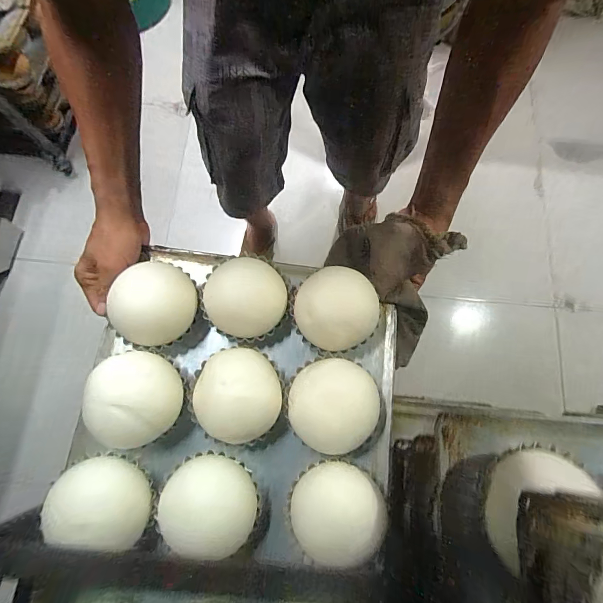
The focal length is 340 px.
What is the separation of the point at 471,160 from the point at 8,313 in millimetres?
1171

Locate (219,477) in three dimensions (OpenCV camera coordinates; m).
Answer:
(-0.082, 0.175, 0.337)

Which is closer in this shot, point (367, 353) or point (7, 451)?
point (367, 353)

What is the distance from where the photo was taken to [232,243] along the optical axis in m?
1.232

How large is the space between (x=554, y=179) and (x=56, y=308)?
1.557 metres

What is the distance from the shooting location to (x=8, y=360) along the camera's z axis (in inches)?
35.69

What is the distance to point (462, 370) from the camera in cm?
103.2

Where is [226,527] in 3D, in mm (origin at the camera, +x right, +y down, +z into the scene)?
(-71, 216, 323)

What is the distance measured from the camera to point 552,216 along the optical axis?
104.7 cm

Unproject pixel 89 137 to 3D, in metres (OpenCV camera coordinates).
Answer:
(-0.227, -0.175, 0.361)

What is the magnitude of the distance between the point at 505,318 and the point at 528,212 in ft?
1.152

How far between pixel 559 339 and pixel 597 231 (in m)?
0.374

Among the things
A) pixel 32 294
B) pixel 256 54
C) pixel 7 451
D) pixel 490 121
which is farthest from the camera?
pixel 32 294

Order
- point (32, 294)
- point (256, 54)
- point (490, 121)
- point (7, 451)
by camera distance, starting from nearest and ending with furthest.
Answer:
point (490, 121) → point (256, 54) → point (7, 451) → point (32, 294)

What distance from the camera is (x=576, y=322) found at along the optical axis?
39.25 inches

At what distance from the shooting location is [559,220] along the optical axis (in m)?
1.042

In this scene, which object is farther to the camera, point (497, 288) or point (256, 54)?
point (497, 288)

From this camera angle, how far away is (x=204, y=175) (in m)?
1.200

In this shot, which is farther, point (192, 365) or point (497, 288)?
point (497, 288)

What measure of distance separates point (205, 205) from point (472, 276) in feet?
3.120

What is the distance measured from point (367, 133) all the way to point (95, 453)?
617 millimetres

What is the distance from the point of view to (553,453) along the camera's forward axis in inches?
10.56

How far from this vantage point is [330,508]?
1.066 feet
